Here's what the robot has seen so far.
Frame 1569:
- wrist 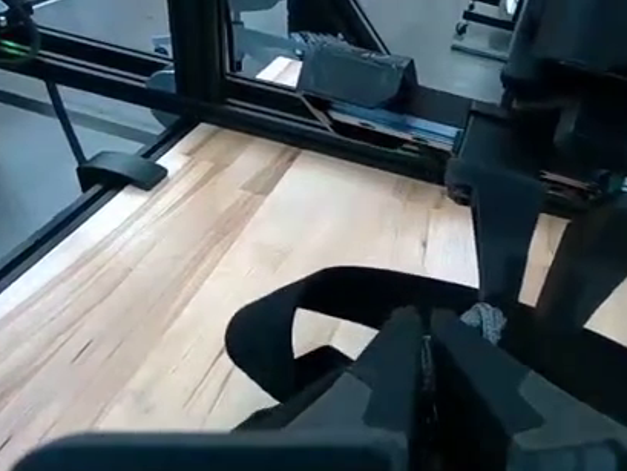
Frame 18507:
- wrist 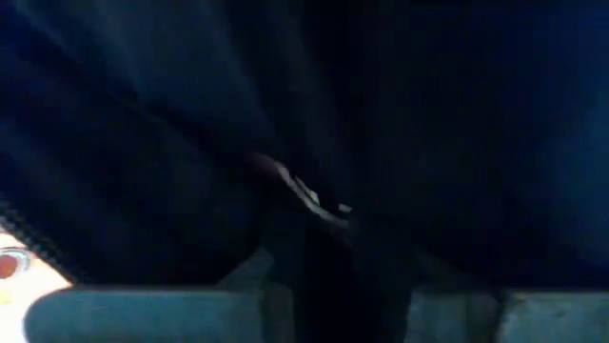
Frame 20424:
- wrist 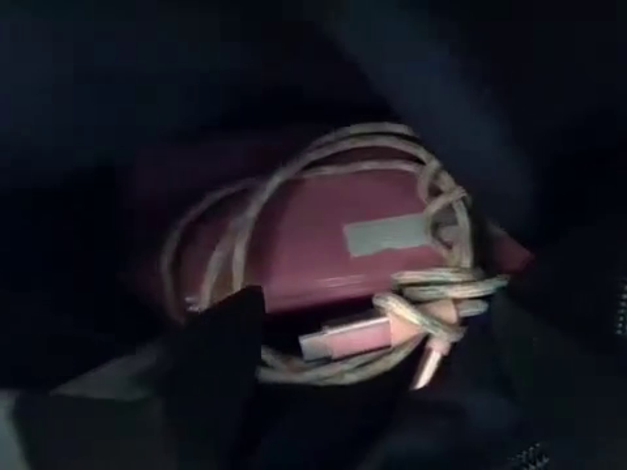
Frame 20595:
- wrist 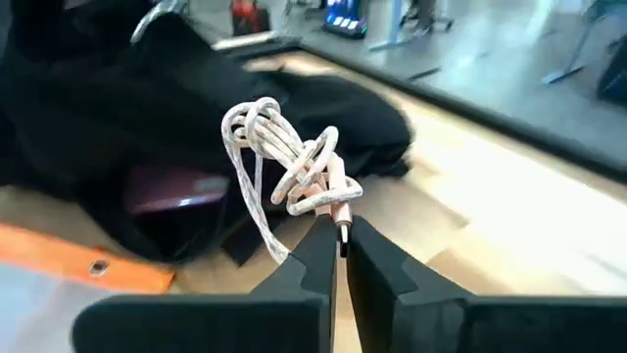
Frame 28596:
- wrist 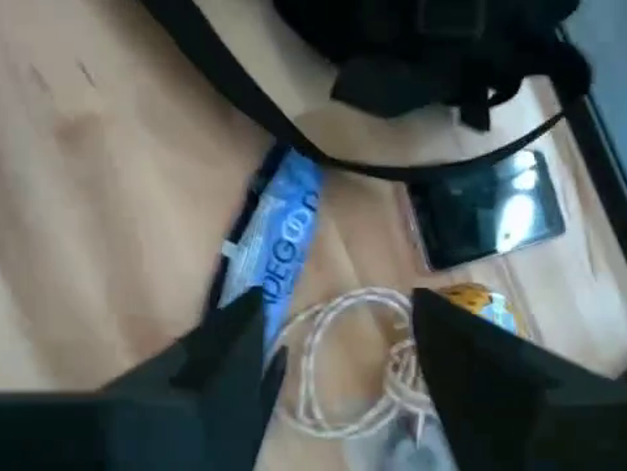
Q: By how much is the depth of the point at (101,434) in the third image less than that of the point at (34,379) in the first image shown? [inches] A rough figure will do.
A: 9 inches.
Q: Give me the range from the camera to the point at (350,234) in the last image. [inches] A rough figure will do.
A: 10 inches.
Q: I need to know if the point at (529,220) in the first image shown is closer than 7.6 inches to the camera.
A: Yes.
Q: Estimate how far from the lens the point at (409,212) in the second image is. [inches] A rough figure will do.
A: 4 inches.
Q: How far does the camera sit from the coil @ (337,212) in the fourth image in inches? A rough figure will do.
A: 4 inches.
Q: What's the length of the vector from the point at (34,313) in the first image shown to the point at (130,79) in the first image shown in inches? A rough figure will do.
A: 11 inches.
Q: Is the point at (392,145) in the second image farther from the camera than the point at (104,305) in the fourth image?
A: Yes.
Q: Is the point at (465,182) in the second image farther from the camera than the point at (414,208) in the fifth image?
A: No.
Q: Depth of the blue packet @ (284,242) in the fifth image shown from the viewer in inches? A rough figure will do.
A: 9 inches.
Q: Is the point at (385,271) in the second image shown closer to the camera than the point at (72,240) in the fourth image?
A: Yes.
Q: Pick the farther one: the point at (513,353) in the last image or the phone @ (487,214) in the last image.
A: The phone @ (487,214) in the last image.
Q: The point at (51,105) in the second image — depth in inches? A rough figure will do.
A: 4 inches.
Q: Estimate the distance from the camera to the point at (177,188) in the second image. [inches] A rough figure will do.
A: 4 inches.
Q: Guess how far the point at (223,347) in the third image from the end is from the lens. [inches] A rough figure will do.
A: 3 inches.
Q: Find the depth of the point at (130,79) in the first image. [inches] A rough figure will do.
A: 20 inches.
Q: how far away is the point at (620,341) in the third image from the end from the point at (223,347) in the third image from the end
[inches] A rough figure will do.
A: 3 inches.
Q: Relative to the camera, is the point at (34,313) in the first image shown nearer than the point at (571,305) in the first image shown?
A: No.
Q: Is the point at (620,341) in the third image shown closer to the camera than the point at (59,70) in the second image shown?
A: Yes.
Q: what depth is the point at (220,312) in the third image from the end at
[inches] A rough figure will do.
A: 3 inches.
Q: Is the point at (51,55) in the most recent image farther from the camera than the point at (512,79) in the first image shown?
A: Yes.
